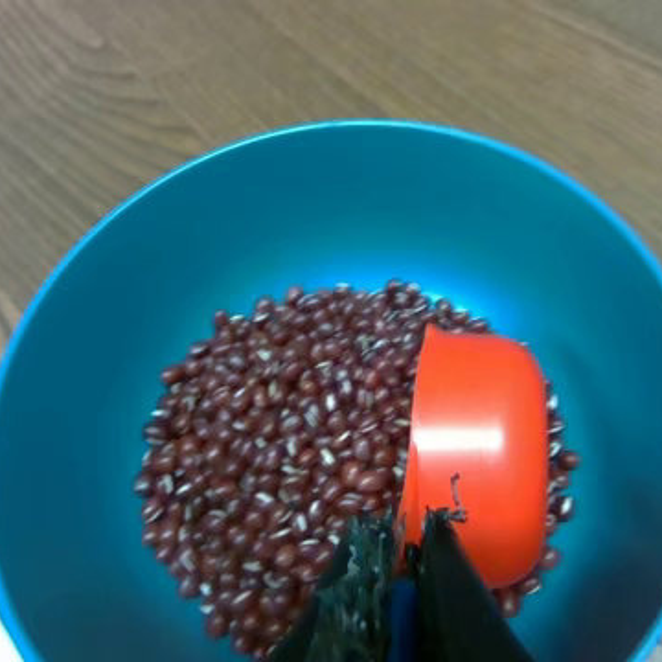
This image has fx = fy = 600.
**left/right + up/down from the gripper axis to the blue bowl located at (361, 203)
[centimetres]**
2 cm left, then 3 cm up.

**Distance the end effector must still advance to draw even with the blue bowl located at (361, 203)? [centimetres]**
Approx. 13 cm.

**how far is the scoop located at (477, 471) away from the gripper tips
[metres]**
Approx. 0.03 m.

